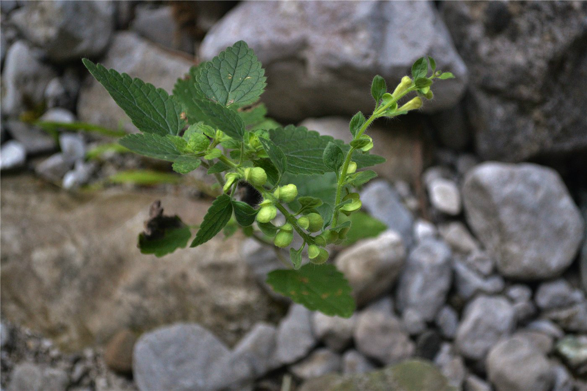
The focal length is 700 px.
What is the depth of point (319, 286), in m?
0.418
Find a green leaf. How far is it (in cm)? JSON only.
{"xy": [139, 100], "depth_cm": 33.8}
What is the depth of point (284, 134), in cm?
35.6
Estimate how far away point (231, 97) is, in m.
0.341
